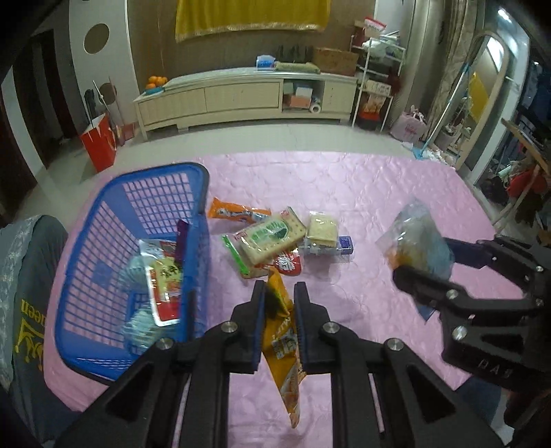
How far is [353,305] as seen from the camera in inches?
10.49

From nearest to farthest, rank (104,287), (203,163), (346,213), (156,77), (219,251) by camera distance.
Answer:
(104,287) < (219,251) < (346,213) < (203,163) < (156,77)

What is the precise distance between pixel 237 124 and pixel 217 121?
156 mm

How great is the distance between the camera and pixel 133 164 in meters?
1.144

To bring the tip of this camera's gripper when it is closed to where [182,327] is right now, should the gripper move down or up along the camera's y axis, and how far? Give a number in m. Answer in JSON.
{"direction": "down", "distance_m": 0.037}

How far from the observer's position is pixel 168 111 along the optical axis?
1198 mm

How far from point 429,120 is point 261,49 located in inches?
60.33

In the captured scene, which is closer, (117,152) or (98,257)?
(98,257)

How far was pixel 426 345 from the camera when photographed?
8.70 inches

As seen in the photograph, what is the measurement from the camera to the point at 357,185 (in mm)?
415

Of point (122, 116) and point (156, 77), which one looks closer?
point (156, 77)

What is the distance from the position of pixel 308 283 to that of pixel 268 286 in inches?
7.08

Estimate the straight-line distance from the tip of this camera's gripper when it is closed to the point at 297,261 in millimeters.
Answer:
174

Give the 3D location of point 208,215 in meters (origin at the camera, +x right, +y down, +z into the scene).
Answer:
(-0.111, -0.025, 0.321)

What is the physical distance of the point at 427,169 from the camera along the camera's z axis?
19.10 inches

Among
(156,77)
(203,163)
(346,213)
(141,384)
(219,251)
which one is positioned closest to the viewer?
(141,384)

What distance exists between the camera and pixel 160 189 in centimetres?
26.0

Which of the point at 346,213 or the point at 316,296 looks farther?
the point at 346,213

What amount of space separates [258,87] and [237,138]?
405mm

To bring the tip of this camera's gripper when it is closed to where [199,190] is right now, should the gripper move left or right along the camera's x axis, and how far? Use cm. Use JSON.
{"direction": "left", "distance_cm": 8.5}

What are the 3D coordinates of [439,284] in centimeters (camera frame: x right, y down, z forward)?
(9.0, 3.0, 9.0)

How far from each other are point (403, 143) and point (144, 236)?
182.2 cm

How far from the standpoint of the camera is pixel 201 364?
5.5cm

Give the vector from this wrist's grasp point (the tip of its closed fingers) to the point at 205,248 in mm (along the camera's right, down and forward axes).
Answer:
(-93, -13, 126)

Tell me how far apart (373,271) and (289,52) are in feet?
5.571

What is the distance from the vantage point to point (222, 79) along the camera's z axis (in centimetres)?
110.3

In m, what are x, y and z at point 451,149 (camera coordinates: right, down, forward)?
(1.943, -0.915, 1.643)
